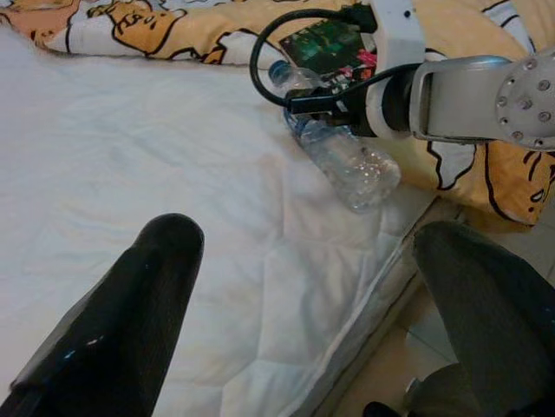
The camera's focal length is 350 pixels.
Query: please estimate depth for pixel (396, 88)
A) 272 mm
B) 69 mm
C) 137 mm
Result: A) 272 mm
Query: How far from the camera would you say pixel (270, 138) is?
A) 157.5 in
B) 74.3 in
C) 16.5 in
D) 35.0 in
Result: C) 16.5 in
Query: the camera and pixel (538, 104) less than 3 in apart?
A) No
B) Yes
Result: A) No
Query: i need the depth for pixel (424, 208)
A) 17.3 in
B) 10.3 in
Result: A) 17.3 in
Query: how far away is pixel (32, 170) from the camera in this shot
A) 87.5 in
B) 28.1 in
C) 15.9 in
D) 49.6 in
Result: C) 15.9 in
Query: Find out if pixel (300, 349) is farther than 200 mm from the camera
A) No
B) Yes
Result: B) Yes
